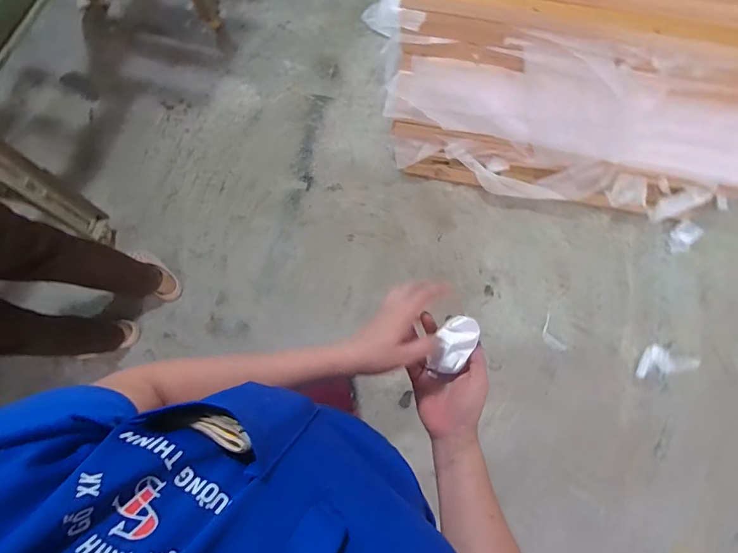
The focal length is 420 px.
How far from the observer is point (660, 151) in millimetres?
1213

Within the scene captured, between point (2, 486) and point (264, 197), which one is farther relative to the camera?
point (264, 197)

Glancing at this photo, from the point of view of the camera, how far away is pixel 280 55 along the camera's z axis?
1.825 metres

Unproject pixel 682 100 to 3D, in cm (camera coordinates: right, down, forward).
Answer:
(81.4, -45.6, 109.5)

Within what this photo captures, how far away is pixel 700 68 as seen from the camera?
104.1 cm

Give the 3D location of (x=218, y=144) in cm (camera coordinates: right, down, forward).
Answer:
(-59.7, -52.4, 167.6)

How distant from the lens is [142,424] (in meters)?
0.247

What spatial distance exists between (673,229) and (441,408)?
4.941 feet

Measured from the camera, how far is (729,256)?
1568mm

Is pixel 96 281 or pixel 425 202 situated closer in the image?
pixel 96 281

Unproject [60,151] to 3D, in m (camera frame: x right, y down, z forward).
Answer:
(-1.175, -0.476, 1.607)

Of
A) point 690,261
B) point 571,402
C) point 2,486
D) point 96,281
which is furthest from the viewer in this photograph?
point 690,261

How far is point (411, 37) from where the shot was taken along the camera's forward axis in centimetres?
111.7

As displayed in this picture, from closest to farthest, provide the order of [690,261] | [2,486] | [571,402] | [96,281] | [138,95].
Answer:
1. [2,486]
2. [96,281]
3. [571,402]
4. [690,261]
5. [138,95]

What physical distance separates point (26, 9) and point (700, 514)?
90.38 inches

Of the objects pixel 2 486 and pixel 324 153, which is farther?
pixel 324 153

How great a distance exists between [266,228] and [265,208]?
0.088 m

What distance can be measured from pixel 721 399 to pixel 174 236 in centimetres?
193.1

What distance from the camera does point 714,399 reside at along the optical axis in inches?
53.65

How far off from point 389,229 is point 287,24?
1113mm

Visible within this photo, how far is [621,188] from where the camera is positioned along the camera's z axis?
4.686 ft

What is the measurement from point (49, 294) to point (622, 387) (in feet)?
6.109

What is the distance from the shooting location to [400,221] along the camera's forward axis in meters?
1.569
